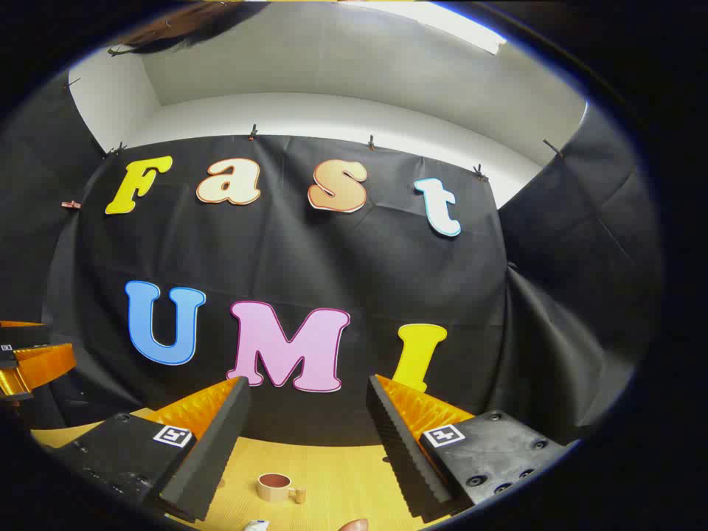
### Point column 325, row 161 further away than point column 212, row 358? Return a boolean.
true

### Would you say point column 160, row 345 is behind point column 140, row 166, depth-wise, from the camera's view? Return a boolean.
false

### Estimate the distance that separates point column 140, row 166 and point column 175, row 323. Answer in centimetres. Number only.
78.1

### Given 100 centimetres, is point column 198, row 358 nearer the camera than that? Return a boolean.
true

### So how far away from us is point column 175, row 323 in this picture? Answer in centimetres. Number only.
55.2

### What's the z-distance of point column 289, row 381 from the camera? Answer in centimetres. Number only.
60.0

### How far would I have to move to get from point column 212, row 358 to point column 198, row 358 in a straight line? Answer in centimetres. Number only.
5.3

